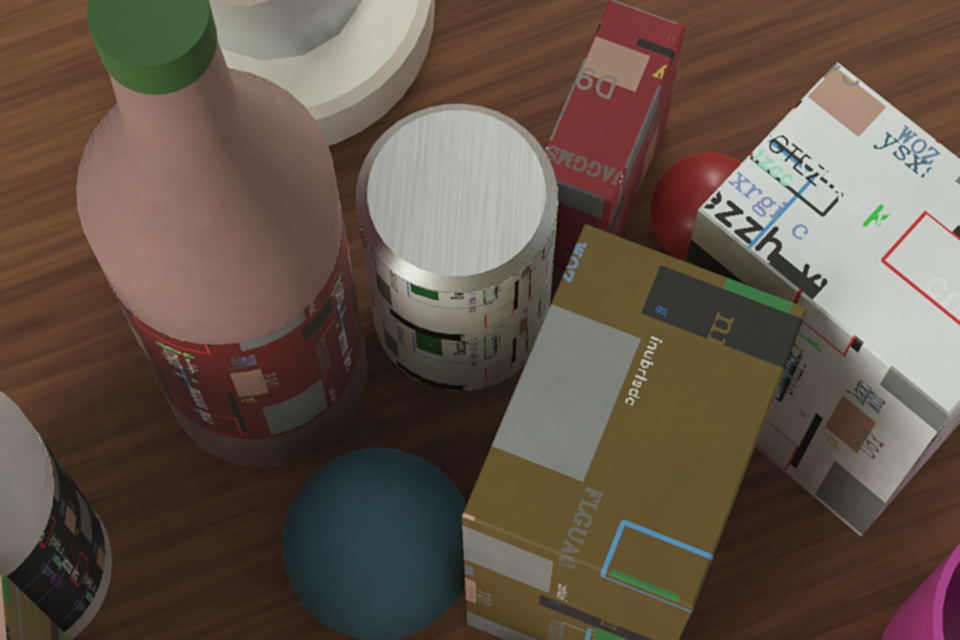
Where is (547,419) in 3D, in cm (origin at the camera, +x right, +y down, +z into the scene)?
(2.0, 2.9, 64.1)

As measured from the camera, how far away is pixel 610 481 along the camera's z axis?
2.084 feet

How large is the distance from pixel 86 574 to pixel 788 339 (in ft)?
0.873

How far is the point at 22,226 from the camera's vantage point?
844 millimetres

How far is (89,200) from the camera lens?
63.6 centimetres

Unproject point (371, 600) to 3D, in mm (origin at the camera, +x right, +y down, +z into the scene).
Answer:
(-36, 94, 741)

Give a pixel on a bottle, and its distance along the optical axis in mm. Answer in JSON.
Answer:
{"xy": [221, 238], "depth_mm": 618}

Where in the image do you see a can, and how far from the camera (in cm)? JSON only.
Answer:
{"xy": [458, 244], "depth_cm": 71.1}

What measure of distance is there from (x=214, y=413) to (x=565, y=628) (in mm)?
139

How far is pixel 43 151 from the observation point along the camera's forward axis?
85.4cm

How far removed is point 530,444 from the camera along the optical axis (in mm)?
639

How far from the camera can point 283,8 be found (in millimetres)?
789

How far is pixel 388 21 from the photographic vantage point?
0.832m

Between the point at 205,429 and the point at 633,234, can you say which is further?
the point at 633,234

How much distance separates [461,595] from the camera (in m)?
0.799

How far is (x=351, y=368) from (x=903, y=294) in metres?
0.208

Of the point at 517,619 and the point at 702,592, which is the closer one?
the point at 517,619

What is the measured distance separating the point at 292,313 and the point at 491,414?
167 millimetres
